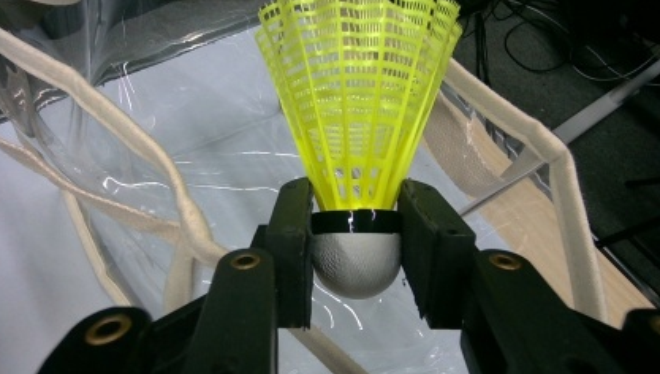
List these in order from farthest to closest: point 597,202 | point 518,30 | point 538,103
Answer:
1. point 518,30
2. point 538,103
3. point 597,202

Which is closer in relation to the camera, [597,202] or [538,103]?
[597,202]

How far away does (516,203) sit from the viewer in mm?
378

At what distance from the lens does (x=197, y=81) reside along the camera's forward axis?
36.5 cm

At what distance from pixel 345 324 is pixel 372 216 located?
227 mm

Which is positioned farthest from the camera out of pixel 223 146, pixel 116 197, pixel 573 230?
pixel 223 146

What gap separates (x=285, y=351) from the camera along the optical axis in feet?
0.895

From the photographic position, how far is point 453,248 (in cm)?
7.2

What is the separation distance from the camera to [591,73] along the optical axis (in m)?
1.357

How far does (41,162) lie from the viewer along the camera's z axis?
138mm

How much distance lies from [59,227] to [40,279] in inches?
1.71

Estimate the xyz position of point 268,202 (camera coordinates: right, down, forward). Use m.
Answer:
(-0.057, 0.014, 0.320)

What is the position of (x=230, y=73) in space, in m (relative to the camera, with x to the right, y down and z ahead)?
(-0.109, -0.124, 0.375)

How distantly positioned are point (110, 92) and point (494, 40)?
146.1cm

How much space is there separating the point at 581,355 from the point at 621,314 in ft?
1.320

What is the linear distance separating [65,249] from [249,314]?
31.0 cm

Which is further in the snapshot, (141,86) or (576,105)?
(576,105)

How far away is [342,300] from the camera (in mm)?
295

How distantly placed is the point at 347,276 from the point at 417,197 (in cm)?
2.7

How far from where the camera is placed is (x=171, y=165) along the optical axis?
0.110 metres

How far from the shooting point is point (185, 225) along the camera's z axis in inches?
3.79

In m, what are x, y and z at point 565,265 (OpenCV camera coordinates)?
(0.245, 0.081, 0.356)

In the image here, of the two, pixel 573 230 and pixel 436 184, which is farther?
pixel 436 184
